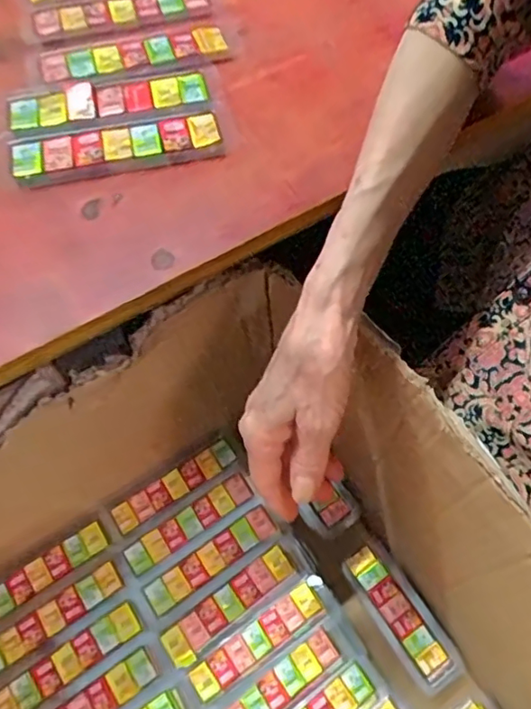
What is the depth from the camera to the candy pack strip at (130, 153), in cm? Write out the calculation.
Opposite edges: (10, 167), (221, 131)
Real size parallel to the image plane ≈ 12.7 cm
Size in the image = √((221 − 10)² + (167 − 131)²) = 214 px
Focal length ≈ 560 px
Distance from the camera = focal length × real size / size in the image = 560 × 12.7 / 214 = 33.2 cm
